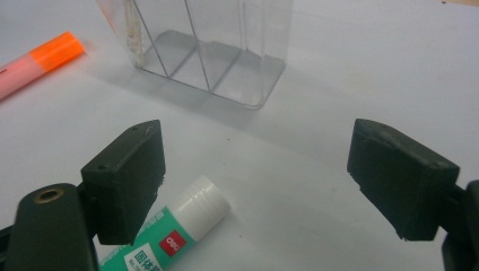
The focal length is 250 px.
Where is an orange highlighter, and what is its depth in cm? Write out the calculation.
Position in the image: (62, 49)
Edge pixels: (30, 52), (42, 74)
Size in pixels = √((42 - 30)² + (74 - 52)²) = 25 px
Physical size ≈ 2.1 cm
Depth = focal length · physical size / size in pixels = 250 · 2.1 / 25 = 21.0 cm
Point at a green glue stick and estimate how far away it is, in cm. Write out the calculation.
Position in the image: (180, 225)
Edge pixels: (151, 219), (181, 255)
Size in pixels = √((181 - 151)² + (255 - 219)²) = 47 px
Physical size ≈ 2.3 cm
Depth = focal length · physical size / size in pixels = 250 · 2.3 / 47 = 12.2 cm
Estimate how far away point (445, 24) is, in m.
0.221
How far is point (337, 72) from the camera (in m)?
0.200
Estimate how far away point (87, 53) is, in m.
0.237
